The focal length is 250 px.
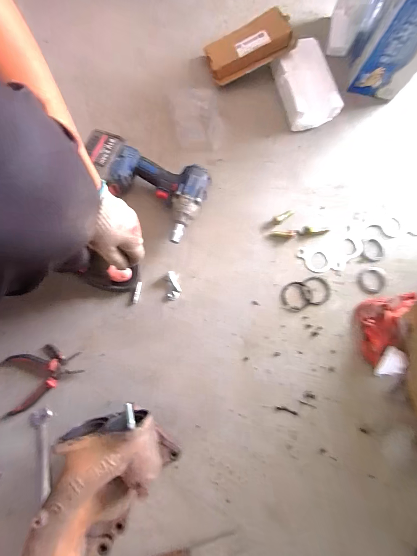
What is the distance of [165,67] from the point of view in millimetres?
653

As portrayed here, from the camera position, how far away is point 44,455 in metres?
0.46

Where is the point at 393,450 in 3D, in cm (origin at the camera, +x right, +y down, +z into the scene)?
(36.0, 33.6, 50.2)

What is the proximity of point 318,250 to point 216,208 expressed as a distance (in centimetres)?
24.7

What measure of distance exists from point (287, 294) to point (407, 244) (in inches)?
12.18

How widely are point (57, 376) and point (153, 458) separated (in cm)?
24.2

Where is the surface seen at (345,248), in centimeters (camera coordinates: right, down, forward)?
(30.6, -6.6, 57.0)

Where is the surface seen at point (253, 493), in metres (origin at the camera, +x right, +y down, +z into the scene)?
(0.082, 0.388, 0.461)

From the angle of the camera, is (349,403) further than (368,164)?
No

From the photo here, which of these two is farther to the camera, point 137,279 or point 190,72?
point 190,72

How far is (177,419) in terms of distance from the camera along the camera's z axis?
487mm

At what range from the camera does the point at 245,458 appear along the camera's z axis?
470 mm

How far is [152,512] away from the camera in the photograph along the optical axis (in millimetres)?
454

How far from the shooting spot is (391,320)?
528 millimetres

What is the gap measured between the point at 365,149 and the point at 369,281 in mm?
336

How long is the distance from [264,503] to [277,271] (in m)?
0.43

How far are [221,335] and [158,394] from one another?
6.51 inches

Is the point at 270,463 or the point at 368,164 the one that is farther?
the point at 368,164

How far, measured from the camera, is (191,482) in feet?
1.51

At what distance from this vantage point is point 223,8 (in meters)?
0.71

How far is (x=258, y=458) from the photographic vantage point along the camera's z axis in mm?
472
